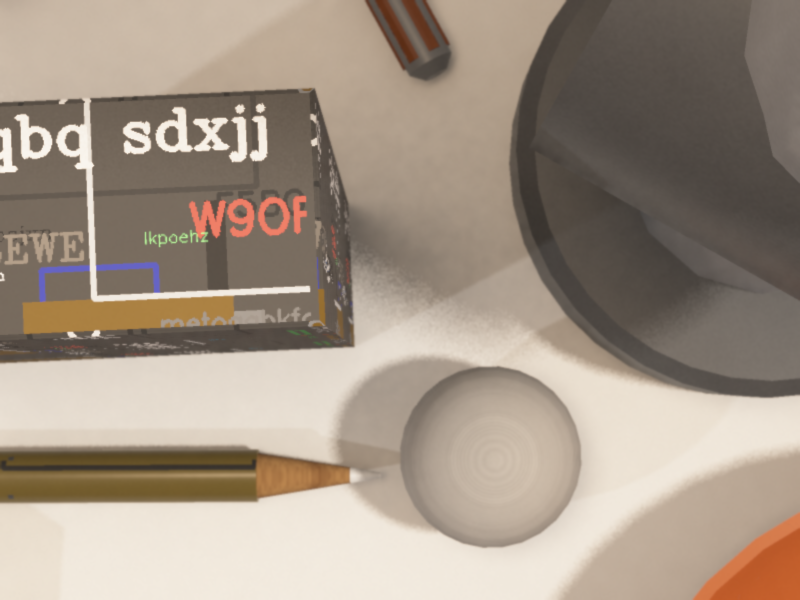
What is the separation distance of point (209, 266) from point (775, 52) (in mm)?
88

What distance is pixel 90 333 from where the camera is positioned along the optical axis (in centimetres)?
27.2

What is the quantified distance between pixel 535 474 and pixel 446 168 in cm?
8.7

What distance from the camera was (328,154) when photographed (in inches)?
12.68

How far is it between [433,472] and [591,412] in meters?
0.06

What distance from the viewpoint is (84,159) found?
27.3 centimetres

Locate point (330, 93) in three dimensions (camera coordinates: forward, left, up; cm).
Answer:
(45.5, 1.7, 5.2)

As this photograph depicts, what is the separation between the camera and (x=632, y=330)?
417 mm

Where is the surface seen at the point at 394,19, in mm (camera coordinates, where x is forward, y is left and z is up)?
(444, 1, 68)

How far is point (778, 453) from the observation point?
0.45m

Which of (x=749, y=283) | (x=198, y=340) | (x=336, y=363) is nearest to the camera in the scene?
(x=198, y=340)

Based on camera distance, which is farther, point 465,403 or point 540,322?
point 540,322

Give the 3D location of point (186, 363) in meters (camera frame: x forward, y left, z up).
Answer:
(0.452, 0.053, -0.016)

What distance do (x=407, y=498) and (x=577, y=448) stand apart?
5.1cm

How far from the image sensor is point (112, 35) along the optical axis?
0.46m

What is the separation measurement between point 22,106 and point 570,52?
0.584ft

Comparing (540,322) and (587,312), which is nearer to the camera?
(587,312)

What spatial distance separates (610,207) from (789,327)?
0.05m

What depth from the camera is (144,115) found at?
27.3cm

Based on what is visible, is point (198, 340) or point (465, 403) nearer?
point (198, 340)

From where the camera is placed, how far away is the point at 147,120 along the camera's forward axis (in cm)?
27.3

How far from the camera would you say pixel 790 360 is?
0.42 meters

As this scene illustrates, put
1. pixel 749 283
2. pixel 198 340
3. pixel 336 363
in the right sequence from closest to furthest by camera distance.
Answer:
1. pixel 198 340
2. pixel 749 283
3. pixel 336 363
